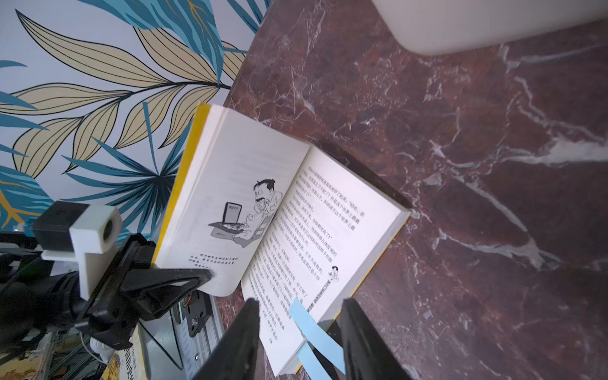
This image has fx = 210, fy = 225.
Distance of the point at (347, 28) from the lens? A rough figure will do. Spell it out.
two hundred ninety-three millimetres
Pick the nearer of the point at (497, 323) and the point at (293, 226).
the point at (497, 323)
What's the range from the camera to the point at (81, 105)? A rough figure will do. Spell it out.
four hundred forty-nine millimetres
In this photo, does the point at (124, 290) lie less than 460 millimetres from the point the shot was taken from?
yes
